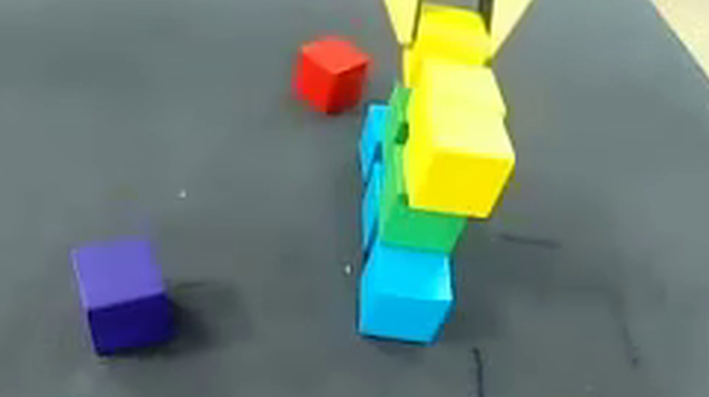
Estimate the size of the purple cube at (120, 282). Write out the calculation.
True size ≈ 4.1 cm
Opposite edges: (110, 242), (137, 348)
Size in pixels = √((137 - 110)² + (348 - 242)²) = 109 px
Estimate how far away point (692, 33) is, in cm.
277.9
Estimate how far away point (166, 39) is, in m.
0.383
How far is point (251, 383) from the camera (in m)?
0.226
